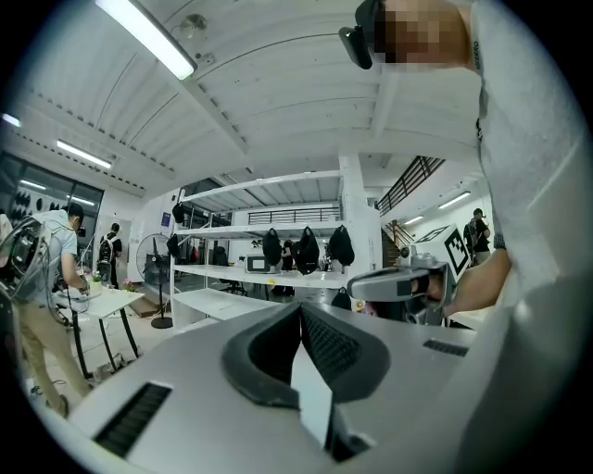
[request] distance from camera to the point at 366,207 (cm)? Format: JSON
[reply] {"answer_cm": 131.3}
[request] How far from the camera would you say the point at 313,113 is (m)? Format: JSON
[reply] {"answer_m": 1.354}
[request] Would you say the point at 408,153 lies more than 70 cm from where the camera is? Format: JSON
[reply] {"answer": true}
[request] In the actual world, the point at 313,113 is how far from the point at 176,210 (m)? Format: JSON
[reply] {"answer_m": 2.012}
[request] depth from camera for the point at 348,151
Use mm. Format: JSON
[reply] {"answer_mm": 1493}
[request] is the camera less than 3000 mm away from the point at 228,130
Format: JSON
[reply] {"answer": true}
